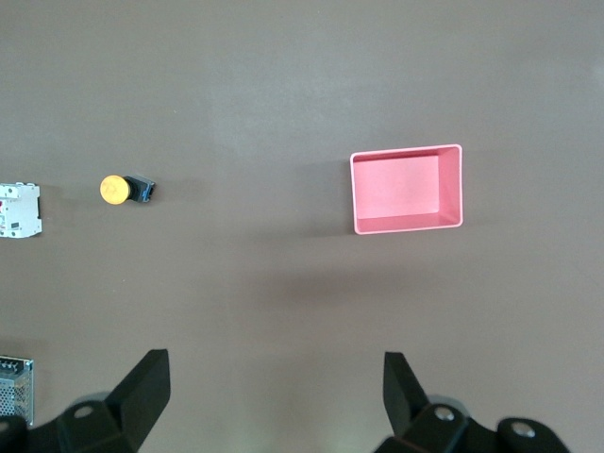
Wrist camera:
(1) How far away from the viewer does pixel (46, 42) sit, in mm?
Solution: 527 millimetres.
(2) Depth estimate for pixel (479, 161), please. Answer in mm.
Solution: 537 millimetres.
(3) For this image, determine the depth of pixel (488, 339). Answer in mm.
Solution: 588 millimetres.
(4) is pixel (321, 372) closer than 800 millimetres to the camera
Solution: Yes.
(5) Depth to pixel (382, 334), please. Answer in mm.
Solution: 593 millimetres.
(6) What's the range from the camera to pixel (243, 329), in mm?
Solution: 599 millimetres.
